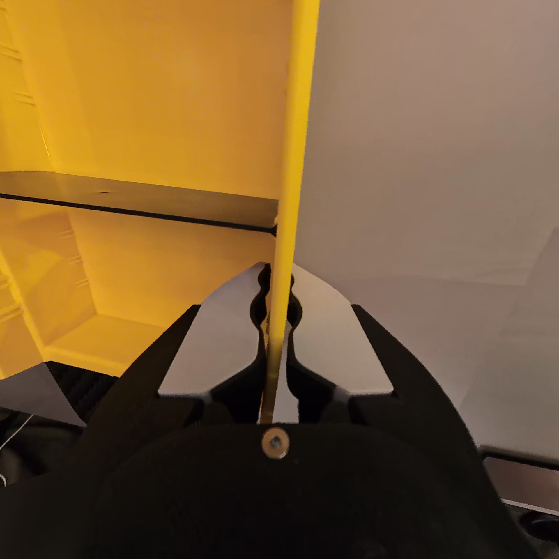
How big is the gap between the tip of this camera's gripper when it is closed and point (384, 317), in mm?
97

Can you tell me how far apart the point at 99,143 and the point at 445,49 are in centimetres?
20.9

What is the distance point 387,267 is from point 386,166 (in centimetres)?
6.5

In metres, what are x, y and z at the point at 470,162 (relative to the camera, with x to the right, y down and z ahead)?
(0.106, -0.065, 0.130)

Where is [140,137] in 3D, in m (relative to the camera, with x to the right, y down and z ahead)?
(-0.090, -0.092, 0.153)

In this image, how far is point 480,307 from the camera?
0.16 m

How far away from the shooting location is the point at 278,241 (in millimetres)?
83

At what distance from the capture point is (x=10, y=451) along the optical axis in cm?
36.8

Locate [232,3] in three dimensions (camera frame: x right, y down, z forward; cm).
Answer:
(-2.4, -13.8, 11.7)

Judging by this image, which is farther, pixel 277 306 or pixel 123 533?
pixel 277 306

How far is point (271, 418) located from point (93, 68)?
225 millimetres

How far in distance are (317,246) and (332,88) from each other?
90 mm

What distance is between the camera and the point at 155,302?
0.21m

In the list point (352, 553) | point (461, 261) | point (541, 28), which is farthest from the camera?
point (461, 261)

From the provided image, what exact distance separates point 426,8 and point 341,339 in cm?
15.7

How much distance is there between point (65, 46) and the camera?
0.14 m

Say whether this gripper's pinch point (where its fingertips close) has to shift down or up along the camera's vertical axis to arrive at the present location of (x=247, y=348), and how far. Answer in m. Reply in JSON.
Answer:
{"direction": "down", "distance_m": 0.030}

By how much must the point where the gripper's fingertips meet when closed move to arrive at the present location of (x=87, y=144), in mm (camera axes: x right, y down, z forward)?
(-130, -86, 16)

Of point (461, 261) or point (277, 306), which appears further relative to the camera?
point (461, 261)

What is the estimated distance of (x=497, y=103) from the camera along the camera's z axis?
0.388 feet

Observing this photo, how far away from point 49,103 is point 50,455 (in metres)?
0.52

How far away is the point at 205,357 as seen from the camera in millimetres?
74

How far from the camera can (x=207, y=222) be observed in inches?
4.38

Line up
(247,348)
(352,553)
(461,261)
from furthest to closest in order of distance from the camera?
(461,261), (247,348), (352,553)

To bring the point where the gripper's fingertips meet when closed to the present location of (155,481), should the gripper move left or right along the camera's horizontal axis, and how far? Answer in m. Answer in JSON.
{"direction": "left", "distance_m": 0.022}

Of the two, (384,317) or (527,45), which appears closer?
(527,45)

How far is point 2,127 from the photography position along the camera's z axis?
14.6 cm
